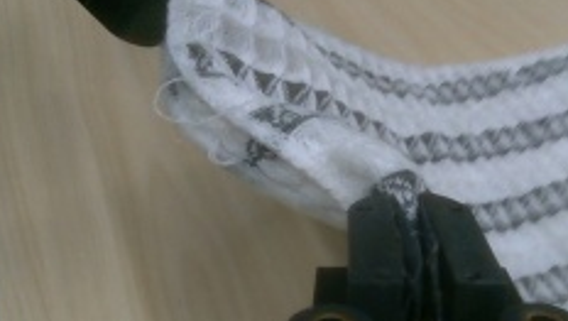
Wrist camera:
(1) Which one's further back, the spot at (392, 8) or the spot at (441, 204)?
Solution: The spot at (392, 8).
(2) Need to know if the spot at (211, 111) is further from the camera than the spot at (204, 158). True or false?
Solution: False.
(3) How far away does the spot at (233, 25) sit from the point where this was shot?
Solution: Approx. 14.2 centimetres.
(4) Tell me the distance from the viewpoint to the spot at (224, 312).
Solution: Approx. 18.6 centimetres.
